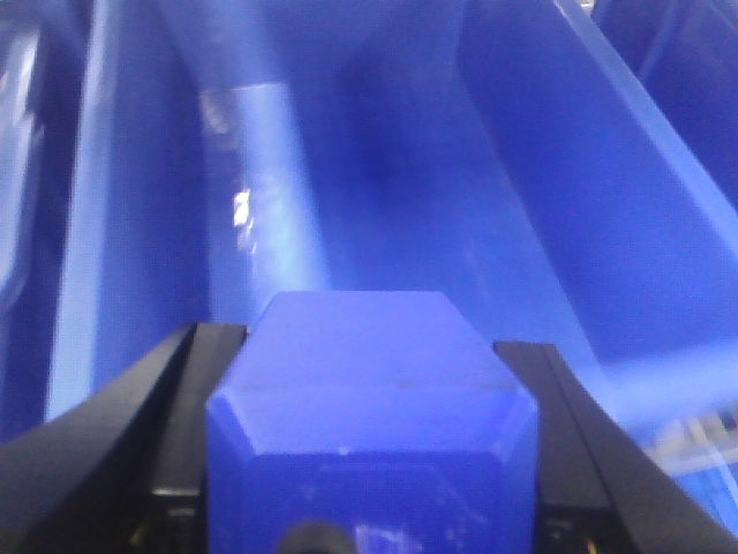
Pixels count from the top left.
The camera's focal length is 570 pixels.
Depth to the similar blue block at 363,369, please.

8.0cm

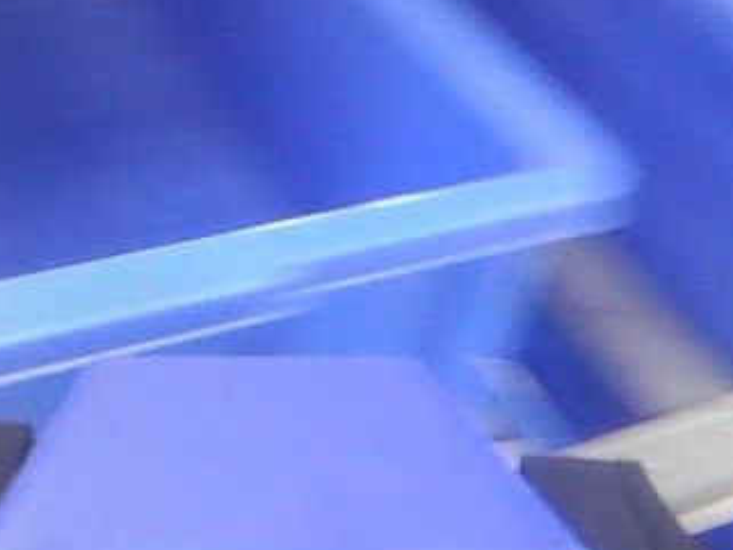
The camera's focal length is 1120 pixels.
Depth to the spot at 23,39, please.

70.3cm

